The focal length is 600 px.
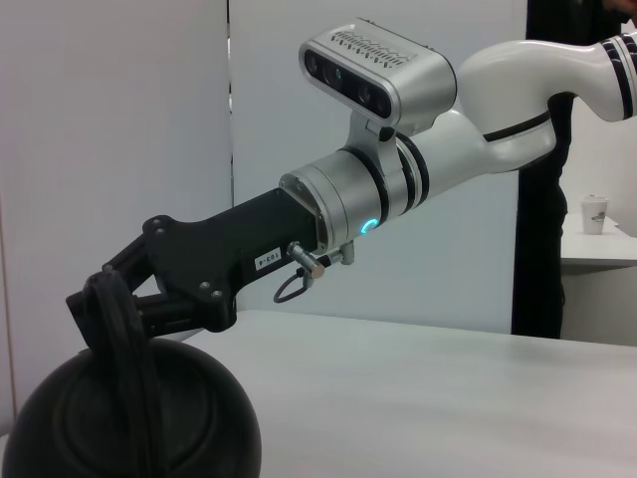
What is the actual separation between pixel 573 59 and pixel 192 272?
32.0 cm

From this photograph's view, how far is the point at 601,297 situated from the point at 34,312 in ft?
5.714

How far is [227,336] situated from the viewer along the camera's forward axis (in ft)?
2.644

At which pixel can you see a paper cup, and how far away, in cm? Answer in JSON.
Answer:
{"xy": [595, 213], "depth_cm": 223.8}

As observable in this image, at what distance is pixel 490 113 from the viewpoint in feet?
1.500

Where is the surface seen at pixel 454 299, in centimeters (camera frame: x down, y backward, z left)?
(8.0, -83.7, -19.7)

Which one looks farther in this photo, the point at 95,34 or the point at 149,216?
the point at 149,216

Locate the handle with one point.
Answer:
(128, 349)

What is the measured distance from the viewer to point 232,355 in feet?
2.384

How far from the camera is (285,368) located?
0.677 m

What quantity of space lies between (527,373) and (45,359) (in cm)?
49.0

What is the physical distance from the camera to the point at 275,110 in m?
0.876

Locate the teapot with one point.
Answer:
(140,424)

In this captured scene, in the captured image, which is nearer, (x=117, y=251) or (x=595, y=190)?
(x=117, y=251)

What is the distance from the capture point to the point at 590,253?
184.8 cm

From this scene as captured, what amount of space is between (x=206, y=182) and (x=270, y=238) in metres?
0.514

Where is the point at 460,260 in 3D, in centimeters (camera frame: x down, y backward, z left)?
(2.6, -82.7, -20.2)

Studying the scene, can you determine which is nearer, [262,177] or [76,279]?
[76,279]

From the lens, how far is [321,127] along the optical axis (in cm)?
85.7

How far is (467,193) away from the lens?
809mm
